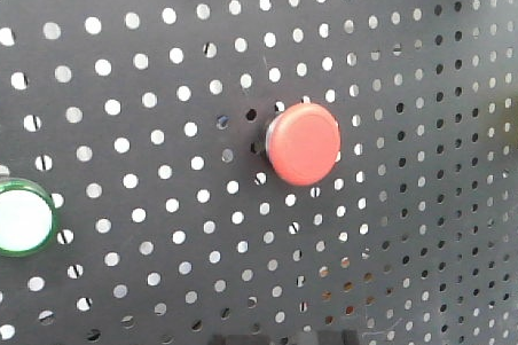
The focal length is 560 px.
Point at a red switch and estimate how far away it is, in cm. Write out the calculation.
Position in the image: (303, 136)
Edges: (303, 103), (303, 185)
Span in pixels = 185 - 103 = 82 px
Physical span ≈ 3.7 cm
Depth = focal length × physical span / span in pixels = 560 × 3.7 / 82 = 25.3 cm
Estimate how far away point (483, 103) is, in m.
0.353
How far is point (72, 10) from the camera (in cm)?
22.2
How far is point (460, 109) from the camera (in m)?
0.343
